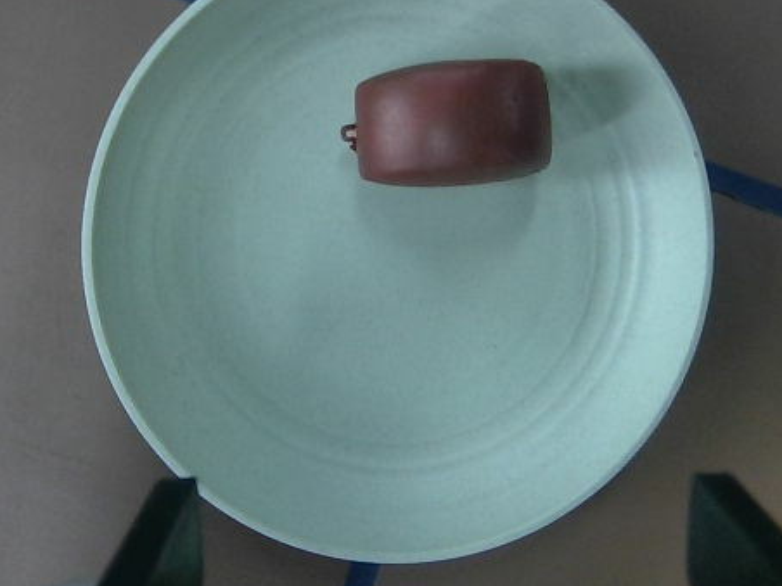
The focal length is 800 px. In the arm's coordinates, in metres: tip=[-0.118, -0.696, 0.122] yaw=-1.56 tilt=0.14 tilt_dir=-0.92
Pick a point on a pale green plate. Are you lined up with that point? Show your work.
Pale green plate: pixel (390, 372)
Spot straight below the gripper: (377, 369)
Error right in the image: about 0.005 m
Error up in the image: about -0.001 m
Image right, in the arm's axes = (cos(yaw), sin(yaw)) = (cos(-1.56), sin(-1.56)) = (0.011, -1.000)
Image up, in the arm's axes = (-sin(yaw), cos(yaw)) = (1.000, 0.011)
Move = error right * image right + error up * image up = 0.005 * (0.011, -1.000) + (-0.001) * (1.000, 0.011) = (-0.001, -0.005) m
Target = tip + move = (-0.118, -0.696) + (-0.001, -0.005) = (-0.119, -0.701) m
Length of the move = sqrt((-0.001)^2 + (-0.005)^2) = 0.005 m
Lined up (within 0.02 m)? 0.005 < 0.02, so yes
